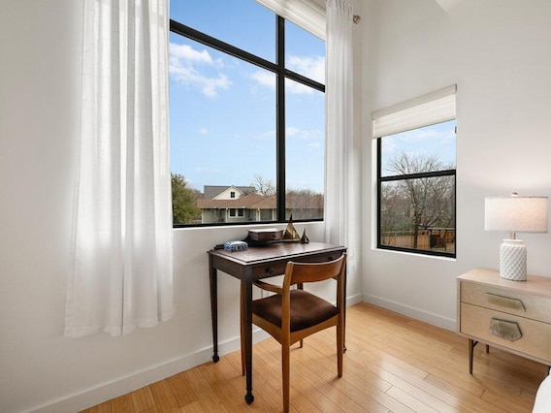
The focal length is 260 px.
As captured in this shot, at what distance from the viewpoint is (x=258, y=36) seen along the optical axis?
7.64 feet

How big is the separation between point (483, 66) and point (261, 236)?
7.37ft

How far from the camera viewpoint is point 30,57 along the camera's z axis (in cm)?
128

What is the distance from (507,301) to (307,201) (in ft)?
5.52

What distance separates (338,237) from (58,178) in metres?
2.17

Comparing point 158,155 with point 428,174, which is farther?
point 428,174

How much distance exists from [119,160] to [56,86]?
0.48 m

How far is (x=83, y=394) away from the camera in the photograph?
55.7 inches

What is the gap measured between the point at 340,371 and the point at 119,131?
198 centimetres

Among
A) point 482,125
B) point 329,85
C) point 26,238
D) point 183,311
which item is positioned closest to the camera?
point 26,238

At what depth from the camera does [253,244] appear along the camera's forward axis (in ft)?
6.64

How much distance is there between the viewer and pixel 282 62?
8.06ft

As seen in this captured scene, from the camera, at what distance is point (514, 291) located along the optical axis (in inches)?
62.1

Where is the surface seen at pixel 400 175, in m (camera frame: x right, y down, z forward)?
(1.32, -0.33, 2.79)

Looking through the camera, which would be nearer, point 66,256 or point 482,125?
point 66,256

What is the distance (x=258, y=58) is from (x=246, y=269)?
1.84m

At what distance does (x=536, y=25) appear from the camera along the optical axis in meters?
1.88

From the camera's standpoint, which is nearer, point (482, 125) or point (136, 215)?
point (136, 215)

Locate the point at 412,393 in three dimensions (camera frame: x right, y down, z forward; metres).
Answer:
(0.82, 1.11, 1.57)

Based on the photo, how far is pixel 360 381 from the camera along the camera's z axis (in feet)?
5.50

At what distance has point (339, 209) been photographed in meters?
2.57

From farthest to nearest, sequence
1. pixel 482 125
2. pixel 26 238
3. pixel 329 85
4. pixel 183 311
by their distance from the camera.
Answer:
pixel 329 85 → pixel 482 125 → pixel 183 311 → pixel 26 238

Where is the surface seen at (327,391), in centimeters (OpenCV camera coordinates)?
(31, 112, 159)
